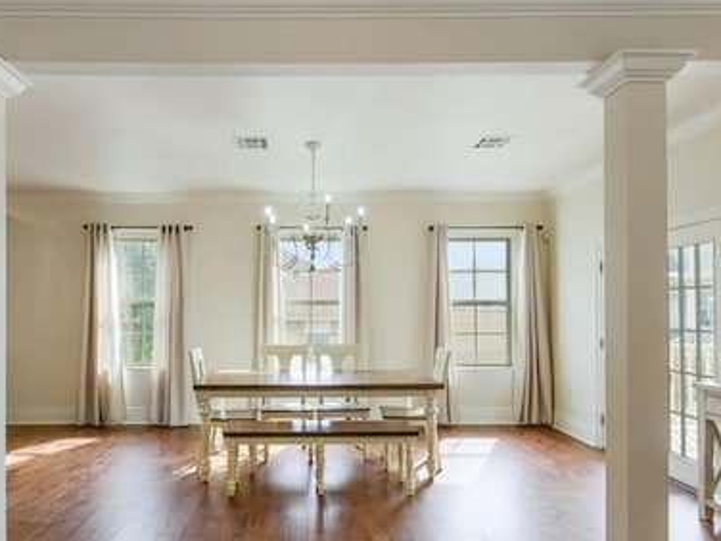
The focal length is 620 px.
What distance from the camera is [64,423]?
670 centimetres

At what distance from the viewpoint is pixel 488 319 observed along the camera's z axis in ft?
23.3

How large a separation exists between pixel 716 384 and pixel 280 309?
170 inches

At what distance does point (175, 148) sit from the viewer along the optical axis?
4.99 meters

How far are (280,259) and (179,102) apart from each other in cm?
313

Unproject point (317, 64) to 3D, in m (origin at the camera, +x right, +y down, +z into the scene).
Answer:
(-0.19, -0.87, 2.67)

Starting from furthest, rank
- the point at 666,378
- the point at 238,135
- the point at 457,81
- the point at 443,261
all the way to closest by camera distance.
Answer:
the point at 443,261 → the point at 238,135 → the point at 457,81 → the point at 666,378

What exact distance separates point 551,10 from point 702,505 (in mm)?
2976

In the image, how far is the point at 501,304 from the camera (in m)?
7.13

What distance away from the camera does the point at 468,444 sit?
590 centimetres

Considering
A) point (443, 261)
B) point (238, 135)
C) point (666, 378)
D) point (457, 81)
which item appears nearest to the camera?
point (666, 378)

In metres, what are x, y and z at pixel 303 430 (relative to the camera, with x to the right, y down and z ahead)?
(-0.40, 1.12, 4.22)

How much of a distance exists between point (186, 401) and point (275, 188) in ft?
8.37

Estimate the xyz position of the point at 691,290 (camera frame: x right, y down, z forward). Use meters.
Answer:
(2.33, 0.15, 4.52)

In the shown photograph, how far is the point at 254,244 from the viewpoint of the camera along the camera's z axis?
691 cm

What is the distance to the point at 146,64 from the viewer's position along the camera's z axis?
104 inches

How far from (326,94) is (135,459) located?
136 inches

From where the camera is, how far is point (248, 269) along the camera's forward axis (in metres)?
6.91

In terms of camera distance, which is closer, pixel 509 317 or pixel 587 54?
pixel 587 54

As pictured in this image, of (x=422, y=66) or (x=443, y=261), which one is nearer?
(x=422, y=66)

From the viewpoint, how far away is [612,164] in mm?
2697

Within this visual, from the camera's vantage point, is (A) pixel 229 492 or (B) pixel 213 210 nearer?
(A) pixel 229 492

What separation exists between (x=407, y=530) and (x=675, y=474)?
2.39m
